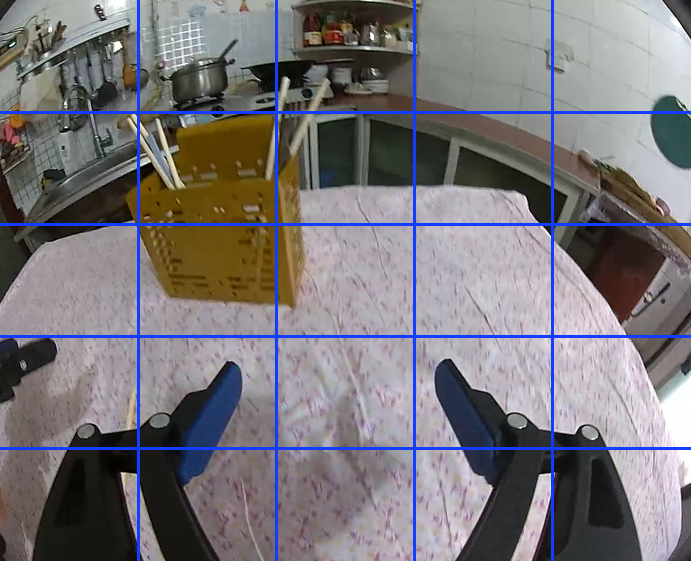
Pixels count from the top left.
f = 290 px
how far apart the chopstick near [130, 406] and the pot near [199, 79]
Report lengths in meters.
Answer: 1.146
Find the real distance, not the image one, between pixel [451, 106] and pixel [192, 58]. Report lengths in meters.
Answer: 1.415
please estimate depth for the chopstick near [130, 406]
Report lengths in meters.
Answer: 0.179
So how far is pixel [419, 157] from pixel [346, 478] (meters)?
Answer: 1.235
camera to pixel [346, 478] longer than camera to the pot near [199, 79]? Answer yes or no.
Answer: no
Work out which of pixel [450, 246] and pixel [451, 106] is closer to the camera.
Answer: pixel [450, 246]
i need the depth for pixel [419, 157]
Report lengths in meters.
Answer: 1.145
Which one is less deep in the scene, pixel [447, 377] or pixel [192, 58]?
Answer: pixel [447, 377]
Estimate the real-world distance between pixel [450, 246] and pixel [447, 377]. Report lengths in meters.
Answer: 0.270
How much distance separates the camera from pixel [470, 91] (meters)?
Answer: 1.216
